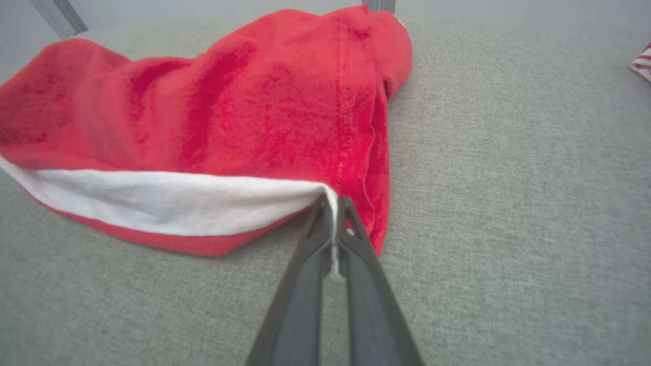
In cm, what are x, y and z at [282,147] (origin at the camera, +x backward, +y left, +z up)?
(-12.1, 2.1, 1.7)

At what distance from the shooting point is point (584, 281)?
0.334ft

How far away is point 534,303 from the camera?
0.329 feet

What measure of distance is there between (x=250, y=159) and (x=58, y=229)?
138 mm

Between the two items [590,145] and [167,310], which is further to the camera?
[590,145]

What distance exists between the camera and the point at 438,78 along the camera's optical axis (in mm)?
192

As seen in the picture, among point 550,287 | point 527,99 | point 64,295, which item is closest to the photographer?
point 550,287

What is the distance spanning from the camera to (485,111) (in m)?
0.165

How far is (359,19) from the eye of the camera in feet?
0.430

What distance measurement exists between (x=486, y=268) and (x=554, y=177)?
70mm

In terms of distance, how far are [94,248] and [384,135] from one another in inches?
6.75

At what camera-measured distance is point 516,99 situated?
17.0 centimetres

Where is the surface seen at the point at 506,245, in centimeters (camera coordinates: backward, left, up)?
(-11.4, -8.4, -2.9)

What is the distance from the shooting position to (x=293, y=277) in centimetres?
6.6

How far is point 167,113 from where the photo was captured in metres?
0.117

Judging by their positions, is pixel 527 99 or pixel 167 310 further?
pixel 527 99

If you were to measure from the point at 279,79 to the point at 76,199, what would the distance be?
12.7cm

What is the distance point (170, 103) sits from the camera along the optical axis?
0.118 m

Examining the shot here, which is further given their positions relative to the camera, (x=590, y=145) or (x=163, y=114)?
(x=590, y=145)

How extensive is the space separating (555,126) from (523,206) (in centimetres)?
7.0

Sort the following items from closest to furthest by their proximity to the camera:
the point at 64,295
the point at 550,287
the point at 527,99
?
the point at 550,287 → the point at 64,295 → the point at 527,99

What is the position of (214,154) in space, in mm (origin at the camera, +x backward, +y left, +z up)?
(-120, 53, 13)

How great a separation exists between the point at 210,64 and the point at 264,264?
103 mm
